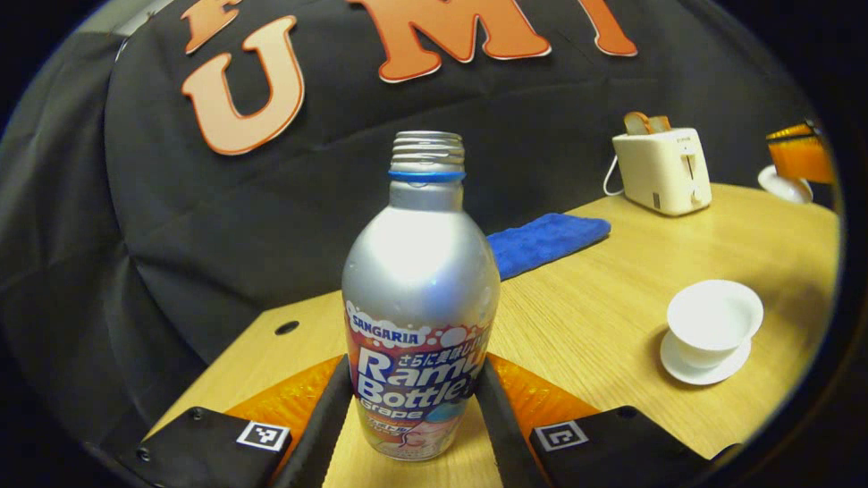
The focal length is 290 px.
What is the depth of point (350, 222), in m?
0.538
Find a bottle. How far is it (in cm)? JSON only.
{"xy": [421, 273], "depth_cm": 8.1}
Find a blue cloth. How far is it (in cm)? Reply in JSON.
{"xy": [556, 234], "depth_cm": 42.9}
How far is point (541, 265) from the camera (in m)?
0.391
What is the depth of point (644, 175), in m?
0.396
